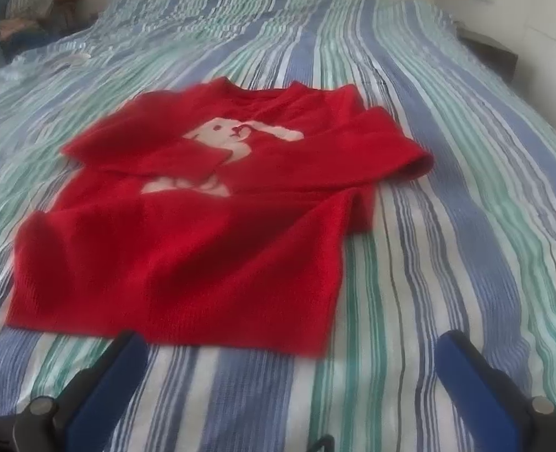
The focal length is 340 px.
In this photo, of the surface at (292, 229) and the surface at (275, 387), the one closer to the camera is the surface at (275, 387).
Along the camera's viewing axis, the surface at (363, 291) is 0.258 m out.
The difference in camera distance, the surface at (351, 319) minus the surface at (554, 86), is -0.942 m.
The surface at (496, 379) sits 0.071 m from the camera.
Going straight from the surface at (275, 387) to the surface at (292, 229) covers 0.122 m.
